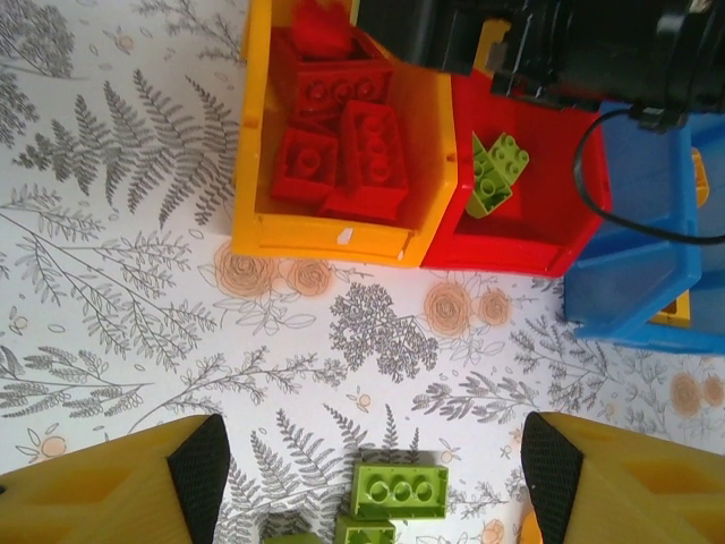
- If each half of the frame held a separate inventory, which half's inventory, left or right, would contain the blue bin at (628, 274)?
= right
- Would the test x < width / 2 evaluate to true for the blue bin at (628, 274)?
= no
